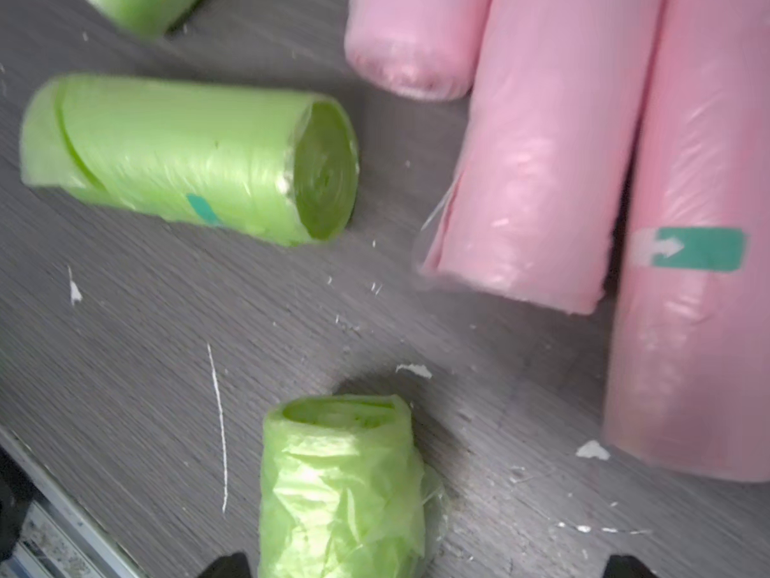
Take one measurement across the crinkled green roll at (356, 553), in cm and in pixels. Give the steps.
Physical span ≈ 5.8 cm
Opposite edges: (260, 553), (425, 553)
Span in the image = 425 - 260 = 165 px
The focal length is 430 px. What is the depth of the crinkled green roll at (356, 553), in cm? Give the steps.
Depth = focal length · physical span / span in the image = 430 · 5.8 / 165 = 15.1 cm
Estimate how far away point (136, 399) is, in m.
0.230
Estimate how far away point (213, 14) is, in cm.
20.1
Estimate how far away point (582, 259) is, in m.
0.120
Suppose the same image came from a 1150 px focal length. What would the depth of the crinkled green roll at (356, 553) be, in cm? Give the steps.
Depth = focal length · physical span / span in the image = 1150 · 5.8 / 165 = 40.4 cm
